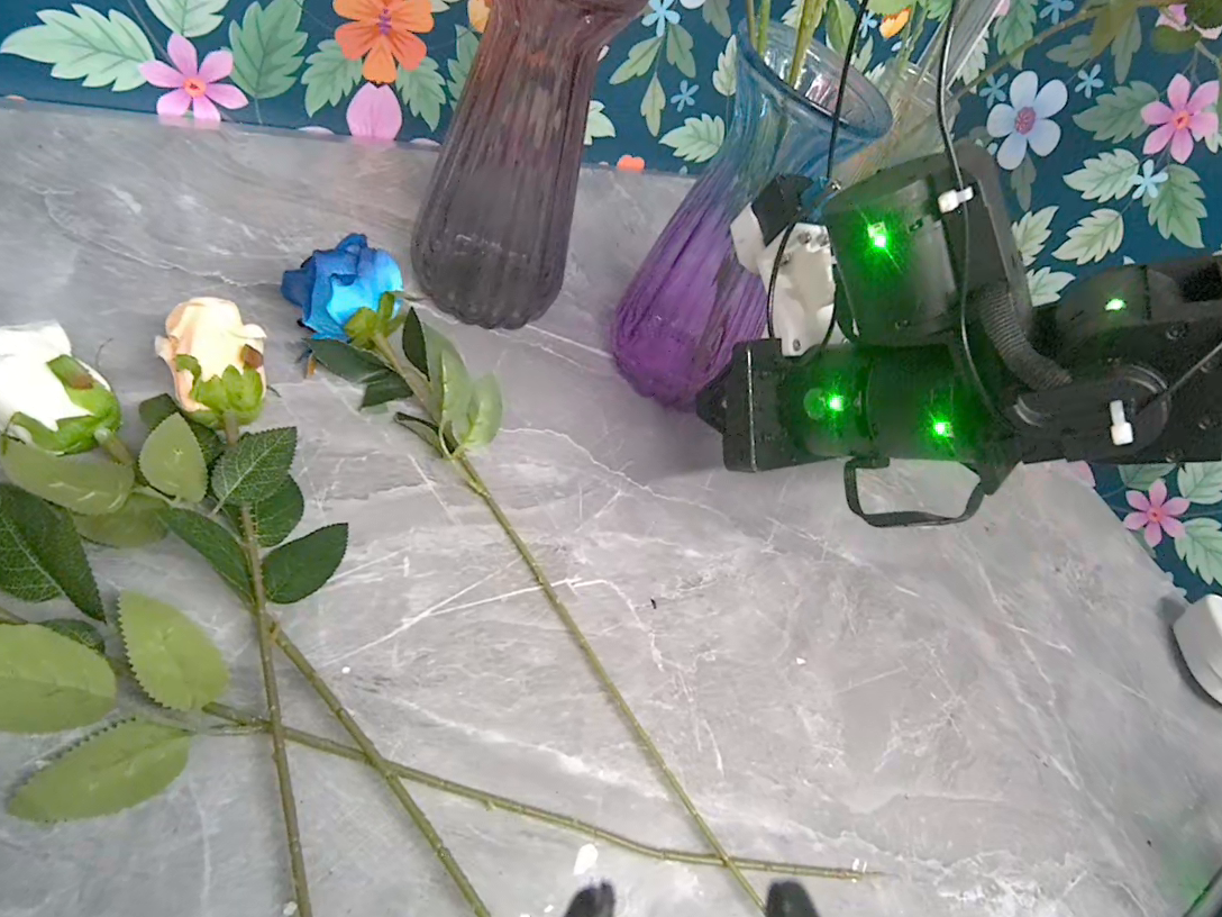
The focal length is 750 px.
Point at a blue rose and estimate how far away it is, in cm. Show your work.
Pixel: (345, 277)
Edges: (301, 317), (378, 249)
Apparent size = sqrt((378 - 301)^2 + (317 - 249)^2) = 103 px
True size: about 5.5 cm
Depth = focal length * true size / apparent size = 750 * 5.5 / 103 = 40.0 cm
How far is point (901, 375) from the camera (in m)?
0.342
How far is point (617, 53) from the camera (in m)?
0.672
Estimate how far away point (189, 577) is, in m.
0.345
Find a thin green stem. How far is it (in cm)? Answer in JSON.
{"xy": [322, 689], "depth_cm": 33.6}
